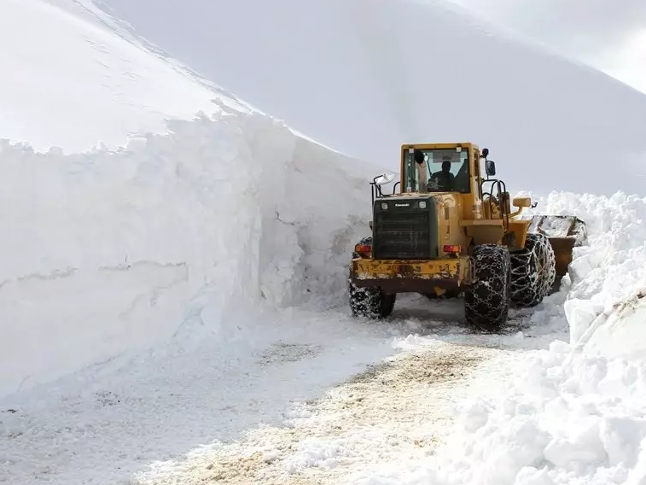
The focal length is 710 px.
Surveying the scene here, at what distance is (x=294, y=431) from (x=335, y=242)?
6.66m

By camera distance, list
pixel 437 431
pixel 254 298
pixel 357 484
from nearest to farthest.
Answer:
pixel 357 484 → pixel 437 431 → pixel 254 298

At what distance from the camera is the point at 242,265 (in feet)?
30.5

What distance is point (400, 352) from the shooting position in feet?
25.8

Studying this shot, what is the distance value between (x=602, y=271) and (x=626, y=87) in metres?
18.4

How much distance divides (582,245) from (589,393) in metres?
7.84

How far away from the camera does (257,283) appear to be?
9.69 metres

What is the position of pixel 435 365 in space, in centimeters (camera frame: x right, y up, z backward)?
(113, -122, -710)

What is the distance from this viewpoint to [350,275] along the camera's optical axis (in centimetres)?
966

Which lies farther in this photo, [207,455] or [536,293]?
[536,293]

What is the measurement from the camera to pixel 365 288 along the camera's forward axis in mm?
9461

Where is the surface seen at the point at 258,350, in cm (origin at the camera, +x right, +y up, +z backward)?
(-70, -119, -787)

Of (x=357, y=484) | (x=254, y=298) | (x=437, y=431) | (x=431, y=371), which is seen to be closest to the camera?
(x=357, y=484)

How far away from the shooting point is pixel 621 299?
6338mm

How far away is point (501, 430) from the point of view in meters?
3.68

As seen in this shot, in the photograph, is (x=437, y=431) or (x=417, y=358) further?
(x=417, y=358)

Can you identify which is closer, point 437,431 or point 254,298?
point 437,431

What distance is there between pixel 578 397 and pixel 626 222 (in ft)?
25.3

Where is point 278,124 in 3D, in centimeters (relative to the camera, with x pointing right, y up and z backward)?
(-67, 178, -1078)

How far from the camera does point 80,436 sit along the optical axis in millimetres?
5099

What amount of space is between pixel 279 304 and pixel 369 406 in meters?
4.50

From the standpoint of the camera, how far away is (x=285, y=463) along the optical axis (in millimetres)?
4573

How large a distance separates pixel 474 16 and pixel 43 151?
2424 centimetres
